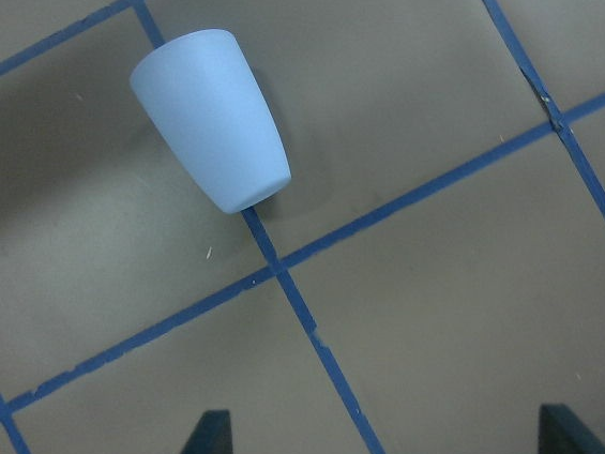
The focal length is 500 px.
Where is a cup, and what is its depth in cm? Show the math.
Position in the image: (196, 88)
Edges: (172, 41), (253, 204)
Size in the image = sqrt((253 - 172)^2 + (204 - 41)^2) = 182 px
Real size: about 11.1 cm
Distance = focal length * real size / size in the image = 500 * 11.1 / 182 = 30.5 cm
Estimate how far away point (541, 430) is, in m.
0.144
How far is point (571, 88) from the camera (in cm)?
37.7
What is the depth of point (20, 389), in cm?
37.6
